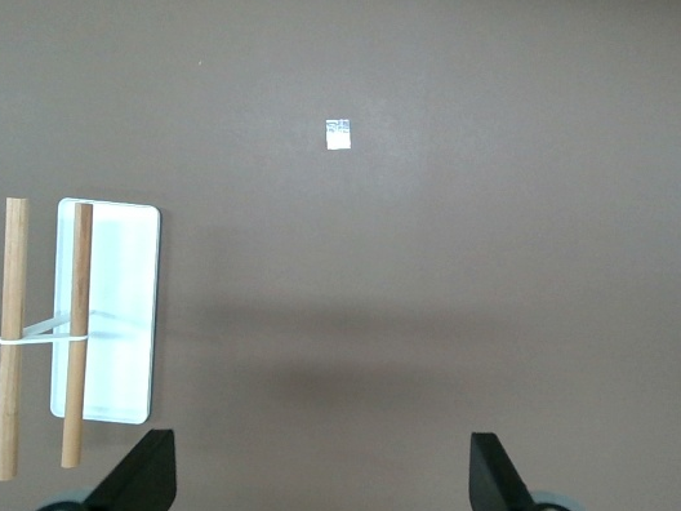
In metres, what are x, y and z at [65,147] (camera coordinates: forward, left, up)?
(0.541, 0.295, 0.116)

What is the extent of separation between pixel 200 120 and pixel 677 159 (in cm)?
51.5

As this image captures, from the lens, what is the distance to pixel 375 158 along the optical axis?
0.533m

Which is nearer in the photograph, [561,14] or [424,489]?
[561,14]

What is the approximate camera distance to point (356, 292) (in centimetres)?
54.6

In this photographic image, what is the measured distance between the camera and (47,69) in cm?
53.5

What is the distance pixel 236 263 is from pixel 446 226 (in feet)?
0.759

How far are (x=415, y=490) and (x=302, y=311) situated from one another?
0.796 feet

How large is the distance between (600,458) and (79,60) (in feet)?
2.363

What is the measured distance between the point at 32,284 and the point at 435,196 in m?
0.450

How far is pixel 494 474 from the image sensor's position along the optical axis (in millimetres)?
122

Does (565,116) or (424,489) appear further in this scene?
(424,489)

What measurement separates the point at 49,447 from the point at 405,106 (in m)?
0.547

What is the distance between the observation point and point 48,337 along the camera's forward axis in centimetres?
43.5

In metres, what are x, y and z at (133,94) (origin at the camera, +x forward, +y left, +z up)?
(0.534, 0.220, 0.171)

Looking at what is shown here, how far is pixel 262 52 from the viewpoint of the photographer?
0.527 meters

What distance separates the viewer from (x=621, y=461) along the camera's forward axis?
55.5 centimetres

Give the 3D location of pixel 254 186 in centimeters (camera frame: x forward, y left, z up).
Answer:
(53.9, 9.1, 7.4)

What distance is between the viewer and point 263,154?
1.759 feet

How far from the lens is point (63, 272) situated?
21.66 inches
